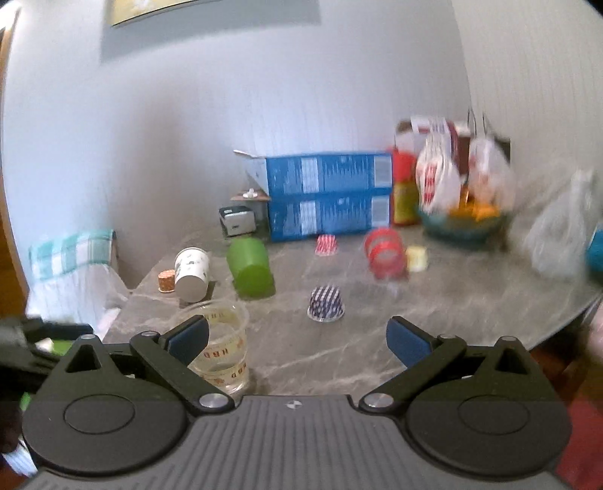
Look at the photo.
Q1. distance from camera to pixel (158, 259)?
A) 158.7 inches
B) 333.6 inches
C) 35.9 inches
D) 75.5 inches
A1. C

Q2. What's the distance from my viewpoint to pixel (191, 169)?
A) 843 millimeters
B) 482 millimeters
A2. A

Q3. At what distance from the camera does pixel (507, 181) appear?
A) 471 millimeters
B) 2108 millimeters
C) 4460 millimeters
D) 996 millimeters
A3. A

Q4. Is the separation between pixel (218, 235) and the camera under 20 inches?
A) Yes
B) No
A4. B

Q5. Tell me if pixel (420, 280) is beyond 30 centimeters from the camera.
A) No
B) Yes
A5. B

